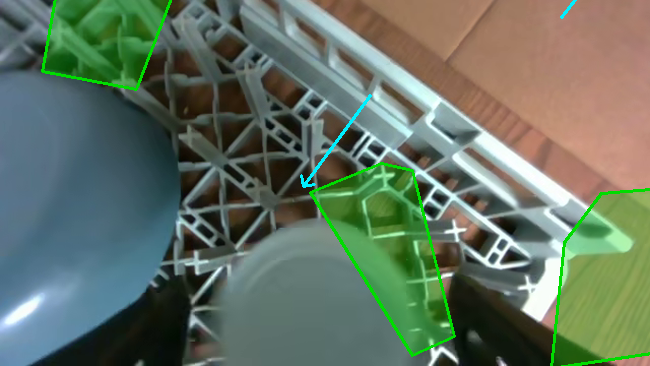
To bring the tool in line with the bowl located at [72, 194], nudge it left.
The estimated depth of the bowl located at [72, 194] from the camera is 6.4 in.
